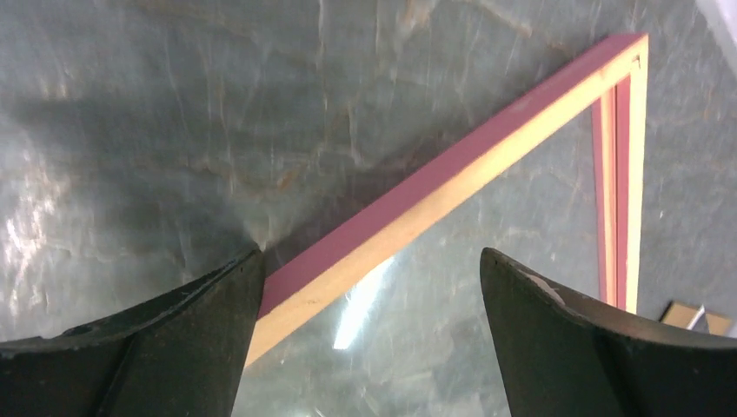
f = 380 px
How far does pixel [372, 377] lie from the point of view of this shot? Answer in a sentence.
=> It's roughly 21.3 centimetres from the lens.
Based on this photo, what's the distance between pixel [251, 45] and pixel [156, 319]? Answer in a sentence.
=> It's about 8.7 centimetres.
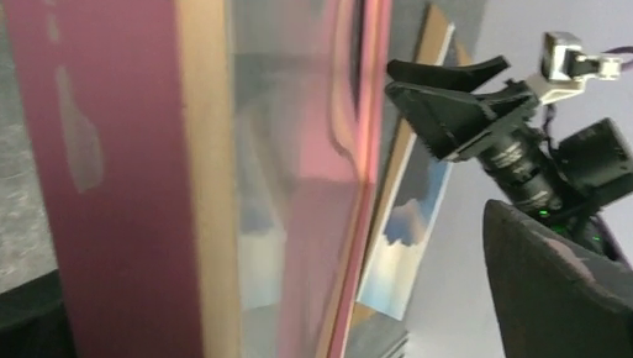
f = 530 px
How far does pixel [152, 152] lie from the point of view of this shot? Answer in a sentence.
=> It's roughly 6.2 centimetres from the lens.
Based on this photo, what's the distance between pixel [627, 330] and pixel [590, 291]? Answer in a sentence.
=> It's about 1.1 centimetres.
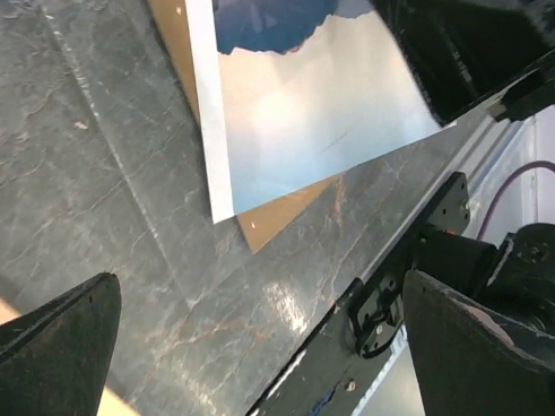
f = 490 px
How far does pixel [261, 236] lie from the point of view of this shot? Answer in a sentence.
=> It's roughly 30.3 centimetres from the lens.
Based on this photo, what's the distance between pixel [261, 236] and pixel [543, 400]? Answer in a sentence.
=> It's about 23.5 centimetres.
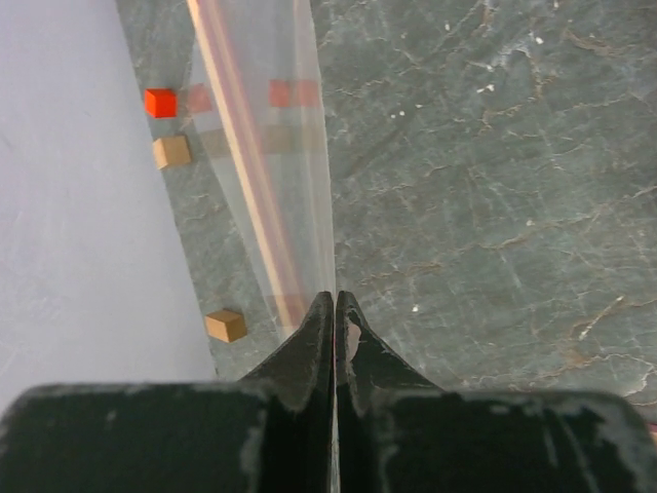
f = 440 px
How far does pixel [520, 32] lie from the point of view of this shot? Answer in a sentence.
=> It's roughly 21.4 centimetres from the lens.
Based on this photo, what's the distance between pixel [626, 261] and pixel [88, 148]? Answer in a sentence.
=> It's about 61.8 centimetres.
